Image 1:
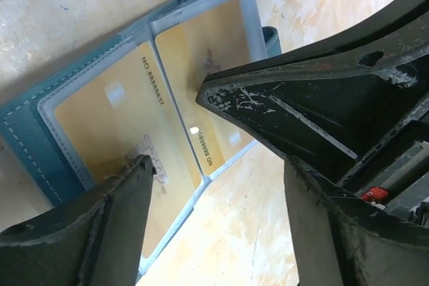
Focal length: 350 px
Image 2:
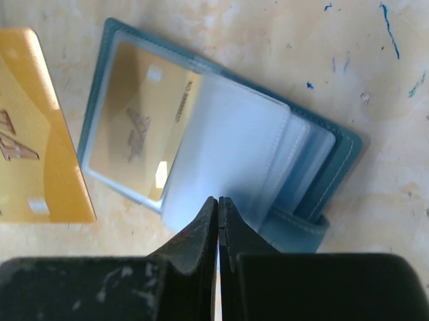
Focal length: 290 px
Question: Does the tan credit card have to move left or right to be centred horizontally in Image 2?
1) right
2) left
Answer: 1

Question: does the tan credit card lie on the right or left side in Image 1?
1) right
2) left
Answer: 2

